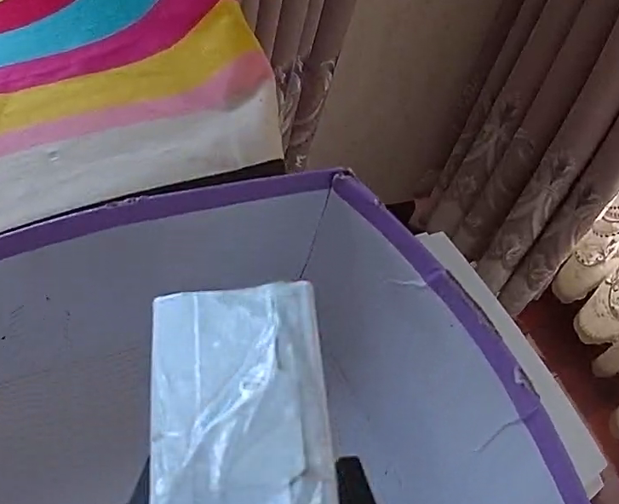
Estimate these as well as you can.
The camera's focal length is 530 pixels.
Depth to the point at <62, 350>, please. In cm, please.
27 centimeters
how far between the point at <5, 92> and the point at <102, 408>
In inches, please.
8 inches
